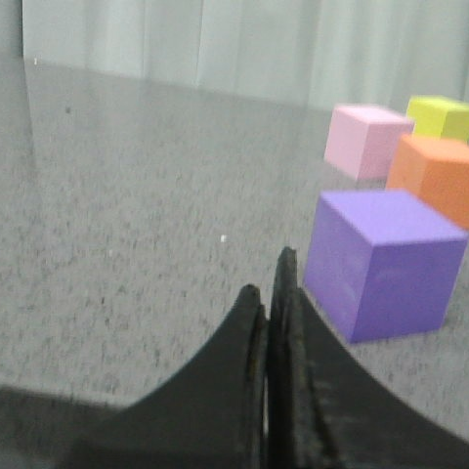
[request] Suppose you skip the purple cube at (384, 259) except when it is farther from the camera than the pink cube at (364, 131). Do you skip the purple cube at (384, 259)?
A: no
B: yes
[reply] B
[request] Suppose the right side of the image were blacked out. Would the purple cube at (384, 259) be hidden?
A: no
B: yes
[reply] B
